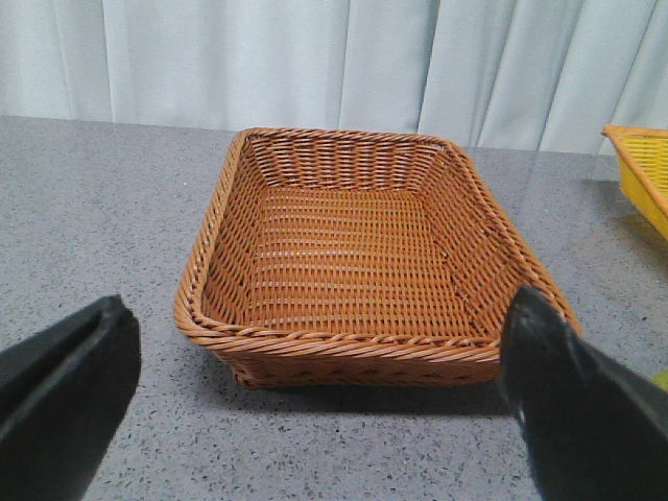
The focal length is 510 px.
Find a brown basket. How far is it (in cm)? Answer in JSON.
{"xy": [358, 258], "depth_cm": 45.0}
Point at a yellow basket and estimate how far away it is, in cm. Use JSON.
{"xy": [641, 148], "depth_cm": 60.0}
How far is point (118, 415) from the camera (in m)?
0.09
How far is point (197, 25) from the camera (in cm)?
65.9
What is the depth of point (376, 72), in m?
0.69
